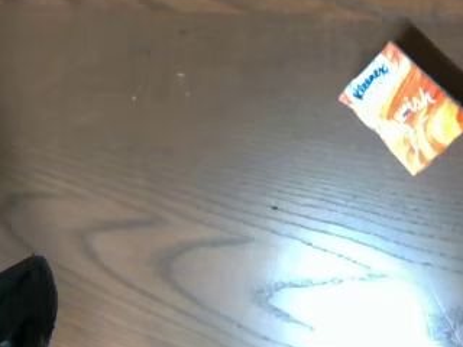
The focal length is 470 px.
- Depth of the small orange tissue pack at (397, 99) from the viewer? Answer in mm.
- 295 mm
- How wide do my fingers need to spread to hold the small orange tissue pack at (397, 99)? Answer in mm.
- 47 mm
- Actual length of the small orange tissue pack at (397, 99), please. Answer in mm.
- 70 mm
